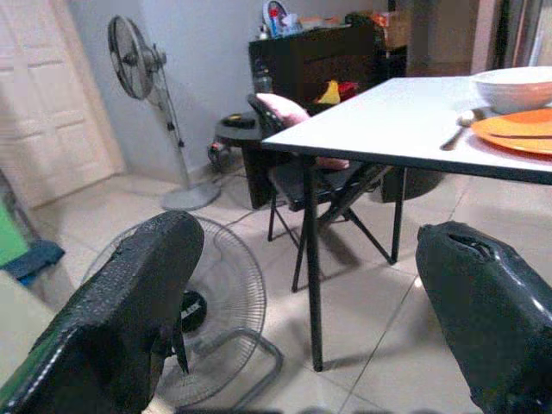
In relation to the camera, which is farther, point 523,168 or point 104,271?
point 523,168

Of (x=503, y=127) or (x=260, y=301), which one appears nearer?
(x=503, y=127)

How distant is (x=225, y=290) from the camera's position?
33.81 inches

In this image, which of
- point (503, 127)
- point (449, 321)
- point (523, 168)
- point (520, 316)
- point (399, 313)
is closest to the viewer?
point (520, 316)

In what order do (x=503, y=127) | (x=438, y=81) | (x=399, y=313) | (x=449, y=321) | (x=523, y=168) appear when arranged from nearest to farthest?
1. (x=449, y=321)
2. (x=523, y=168)
3. (x=503, y=127)
4. (x=438, y=81)
5. (x=399, y=313)

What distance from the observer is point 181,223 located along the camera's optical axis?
90 millimetres

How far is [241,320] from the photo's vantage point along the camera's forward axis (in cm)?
89.3

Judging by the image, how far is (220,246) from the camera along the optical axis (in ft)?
2.861

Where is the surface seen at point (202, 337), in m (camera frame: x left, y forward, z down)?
(0.176, 0.804, 0.294)

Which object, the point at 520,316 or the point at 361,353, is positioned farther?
the point at 361,353

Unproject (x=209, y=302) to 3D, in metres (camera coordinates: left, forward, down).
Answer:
(0.163, 0.817, 0.216)

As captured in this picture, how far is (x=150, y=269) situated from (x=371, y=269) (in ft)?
4.112

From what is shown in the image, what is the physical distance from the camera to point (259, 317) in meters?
0.918

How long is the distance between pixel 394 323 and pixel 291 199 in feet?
1.601

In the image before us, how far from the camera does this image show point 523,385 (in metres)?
0.062

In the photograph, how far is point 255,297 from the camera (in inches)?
36.22

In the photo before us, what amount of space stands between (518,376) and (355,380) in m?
0.973

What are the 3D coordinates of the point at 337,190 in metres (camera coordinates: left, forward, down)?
(-0.176, 1.054, -0.057)

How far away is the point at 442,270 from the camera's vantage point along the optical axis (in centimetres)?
8.7

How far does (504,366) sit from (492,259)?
0.021 m

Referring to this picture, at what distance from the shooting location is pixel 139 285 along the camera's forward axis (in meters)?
0.065

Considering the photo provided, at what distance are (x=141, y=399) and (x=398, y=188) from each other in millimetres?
1176

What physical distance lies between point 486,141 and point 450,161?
0.094 m
